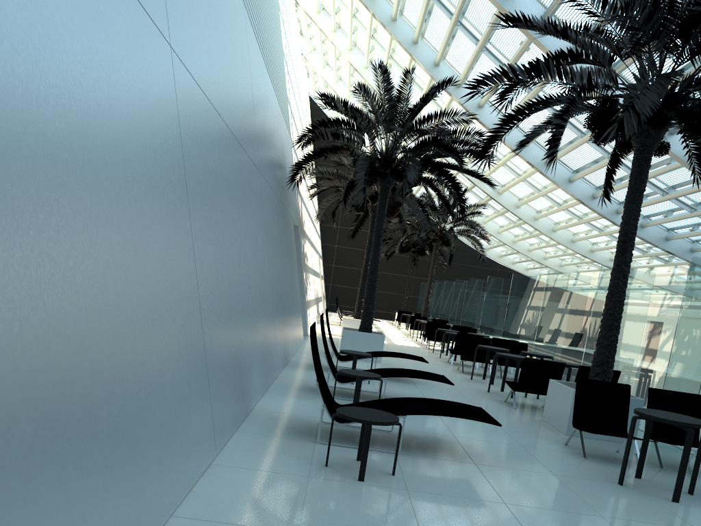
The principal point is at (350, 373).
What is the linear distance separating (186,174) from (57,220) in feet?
8.08

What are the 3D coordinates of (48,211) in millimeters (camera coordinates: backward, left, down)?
(-2461, 1246, -668)

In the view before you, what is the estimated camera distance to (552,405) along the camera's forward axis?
29.4 feet

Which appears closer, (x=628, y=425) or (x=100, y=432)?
(x=100, y=432)

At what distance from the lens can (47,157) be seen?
98.1 inches

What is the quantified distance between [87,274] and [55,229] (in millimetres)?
323

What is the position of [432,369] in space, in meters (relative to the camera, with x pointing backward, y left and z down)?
(-14.06, -1.93, -0.11)

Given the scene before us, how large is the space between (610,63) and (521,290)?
8775 millimetres

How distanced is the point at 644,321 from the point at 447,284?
59.0 feet

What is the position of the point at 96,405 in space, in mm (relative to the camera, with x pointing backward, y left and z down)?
(-2781, 1182, 148)

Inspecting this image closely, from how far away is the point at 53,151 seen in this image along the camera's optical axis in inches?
100

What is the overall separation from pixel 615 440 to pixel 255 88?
789 centimetres

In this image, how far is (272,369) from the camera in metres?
9.15

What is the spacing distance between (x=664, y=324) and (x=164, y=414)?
27.4ft

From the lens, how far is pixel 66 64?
2740mm

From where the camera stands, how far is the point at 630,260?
27.9 ft

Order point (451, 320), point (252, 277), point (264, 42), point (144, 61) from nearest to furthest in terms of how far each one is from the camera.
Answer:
point (144, 61), point (252, 277), point (264, 42), point (451, 320)

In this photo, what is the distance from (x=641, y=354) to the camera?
9.96 metres

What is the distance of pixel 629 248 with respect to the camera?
846 cm

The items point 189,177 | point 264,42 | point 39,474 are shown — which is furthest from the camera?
point 264,42

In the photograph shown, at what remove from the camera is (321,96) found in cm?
1390

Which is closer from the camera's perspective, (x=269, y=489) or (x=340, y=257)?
(x=269, y=489)

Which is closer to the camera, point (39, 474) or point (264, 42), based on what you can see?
point (39, 474)
